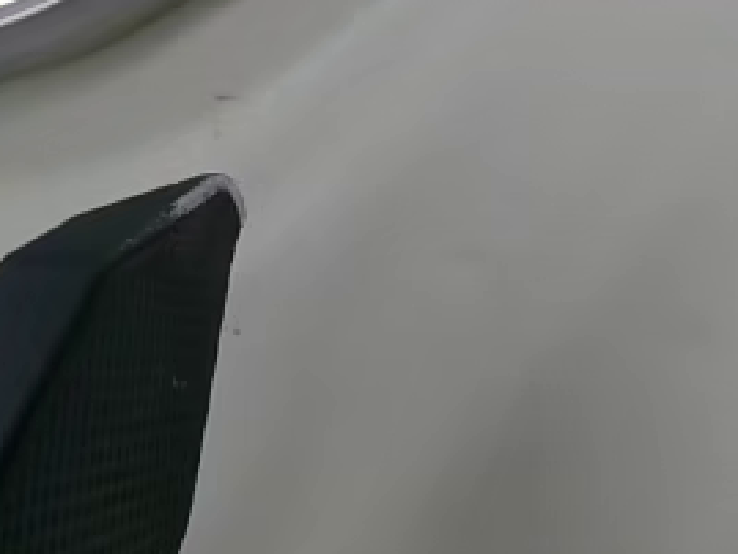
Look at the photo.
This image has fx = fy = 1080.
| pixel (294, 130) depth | 15.4 centimeters |
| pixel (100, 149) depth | 15.9 centimeters |
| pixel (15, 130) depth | 16.2 centimeters |
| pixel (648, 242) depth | 14.0 centimeters |
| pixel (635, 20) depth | 15.0 centimeters |
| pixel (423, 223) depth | 14.7 centimeters |
